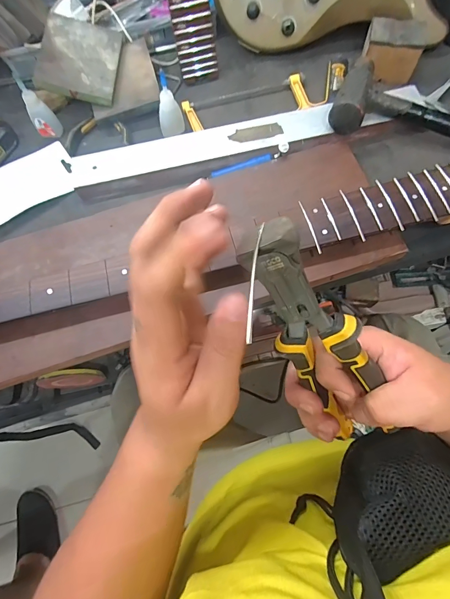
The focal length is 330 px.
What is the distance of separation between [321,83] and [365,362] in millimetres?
441

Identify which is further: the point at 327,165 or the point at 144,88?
the point at 144,88

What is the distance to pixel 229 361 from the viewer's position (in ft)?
0.604

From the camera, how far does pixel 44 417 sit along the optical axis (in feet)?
3.415

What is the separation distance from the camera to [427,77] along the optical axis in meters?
0.485

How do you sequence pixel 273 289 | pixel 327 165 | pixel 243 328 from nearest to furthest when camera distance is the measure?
pixel 243 328, pixel 273 289, pixel 327 165

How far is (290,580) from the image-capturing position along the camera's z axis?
21.9 cm

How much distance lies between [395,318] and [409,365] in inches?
17.54

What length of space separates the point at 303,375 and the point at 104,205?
343 millimetres

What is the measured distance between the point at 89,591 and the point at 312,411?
8.49 inches

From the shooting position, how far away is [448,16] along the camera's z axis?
0.482 m

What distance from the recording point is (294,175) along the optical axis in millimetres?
396

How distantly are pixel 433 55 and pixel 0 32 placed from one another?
641 mm

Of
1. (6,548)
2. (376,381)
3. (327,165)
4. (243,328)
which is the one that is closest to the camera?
(243,328)

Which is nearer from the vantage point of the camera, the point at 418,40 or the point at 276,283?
the point at 276,283

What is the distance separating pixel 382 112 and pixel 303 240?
220mm

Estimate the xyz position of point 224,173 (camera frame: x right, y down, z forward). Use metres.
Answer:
(0.000, -0.165, 0.427)

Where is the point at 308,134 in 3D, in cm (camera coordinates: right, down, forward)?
(10.9, -21.7, 42.7)

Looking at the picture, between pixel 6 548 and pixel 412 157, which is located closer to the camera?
pixel 412 157

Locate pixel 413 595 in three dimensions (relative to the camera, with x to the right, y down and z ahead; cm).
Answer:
(11.3, 17.7, 19.5)

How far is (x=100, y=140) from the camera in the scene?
472mm

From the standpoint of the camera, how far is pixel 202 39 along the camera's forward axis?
0.461 metres

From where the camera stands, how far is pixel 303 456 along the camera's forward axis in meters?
0.370
